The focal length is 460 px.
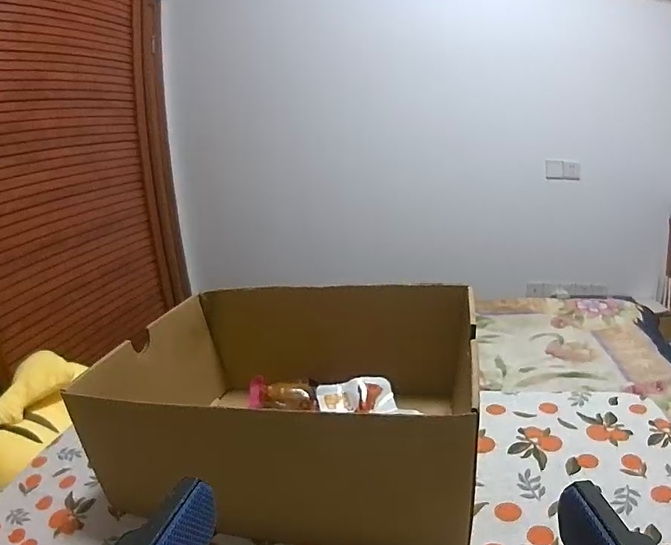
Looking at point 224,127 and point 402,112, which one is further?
point 224,127

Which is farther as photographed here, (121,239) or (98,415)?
(121,239)

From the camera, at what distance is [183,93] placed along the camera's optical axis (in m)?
2.258

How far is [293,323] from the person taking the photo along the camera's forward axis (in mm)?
502

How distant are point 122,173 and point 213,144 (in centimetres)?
114.1

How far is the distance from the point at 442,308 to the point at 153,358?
11.52 inches

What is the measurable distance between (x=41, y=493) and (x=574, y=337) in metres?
1.303

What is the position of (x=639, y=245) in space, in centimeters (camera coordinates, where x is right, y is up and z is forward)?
(150.6, 19.9, 195.4)

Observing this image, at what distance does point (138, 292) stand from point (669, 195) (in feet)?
7.670

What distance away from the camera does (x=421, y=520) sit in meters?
0.256

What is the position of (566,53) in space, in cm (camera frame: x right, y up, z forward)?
(102.9, 108.6, 180.5)

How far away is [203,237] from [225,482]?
2.298 metres

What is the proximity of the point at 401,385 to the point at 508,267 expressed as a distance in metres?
1.851

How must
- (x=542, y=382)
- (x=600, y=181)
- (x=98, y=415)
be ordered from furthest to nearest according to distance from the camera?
1. (x=600, y=181)
2. (x=542, y=382)
3. (x=98, y=415)

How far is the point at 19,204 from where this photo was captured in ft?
2.803

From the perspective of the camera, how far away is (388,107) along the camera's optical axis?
6.811 ft

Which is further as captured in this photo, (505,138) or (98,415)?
(505,138)

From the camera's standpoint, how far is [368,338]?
483 millimetres

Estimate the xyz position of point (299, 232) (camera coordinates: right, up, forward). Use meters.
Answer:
(-0.181, 0.205, 2.341)

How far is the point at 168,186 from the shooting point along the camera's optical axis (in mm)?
2224

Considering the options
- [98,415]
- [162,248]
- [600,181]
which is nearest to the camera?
[98,415]

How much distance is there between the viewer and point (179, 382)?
0.455m

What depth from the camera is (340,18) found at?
199.7cm
